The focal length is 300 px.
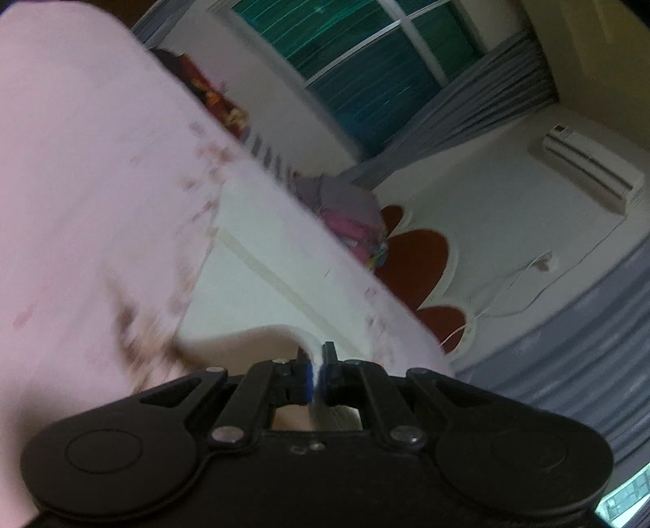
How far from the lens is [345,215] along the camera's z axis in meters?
1.713

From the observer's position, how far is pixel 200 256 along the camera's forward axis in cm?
32.0

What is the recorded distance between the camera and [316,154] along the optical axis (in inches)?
80.50

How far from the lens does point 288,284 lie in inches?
17.92

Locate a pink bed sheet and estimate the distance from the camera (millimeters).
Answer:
(81, 203), 204 millimeters

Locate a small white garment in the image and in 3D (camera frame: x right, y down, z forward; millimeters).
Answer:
(260, 280), at (-78, 9, 395)

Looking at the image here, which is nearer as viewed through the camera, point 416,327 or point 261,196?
point 261,196

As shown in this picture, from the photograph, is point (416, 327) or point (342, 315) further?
point (416, 327)

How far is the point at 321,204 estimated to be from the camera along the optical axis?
67.83 inches

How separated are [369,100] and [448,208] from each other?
0.965 m

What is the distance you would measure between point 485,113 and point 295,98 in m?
1.448

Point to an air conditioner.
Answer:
(593, 171)

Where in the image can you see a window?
(366, 69)

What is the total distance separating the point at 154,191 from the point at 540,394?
141.0 cm

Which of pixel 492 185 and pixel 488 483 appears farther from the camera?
pixel 492 185

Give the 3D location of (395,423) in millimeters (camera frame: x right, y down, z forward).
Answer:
(18, 35, 63)

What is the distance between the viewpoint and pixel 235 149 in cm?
57.3

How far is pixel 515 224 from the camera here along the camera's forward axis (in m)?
1.534

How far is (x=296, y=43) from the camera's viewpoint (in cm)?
155.5

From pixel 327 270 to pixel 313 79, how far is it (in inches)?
67.22

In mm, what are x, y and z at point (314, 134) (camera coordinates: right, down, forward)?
(-37, -977, 1954)
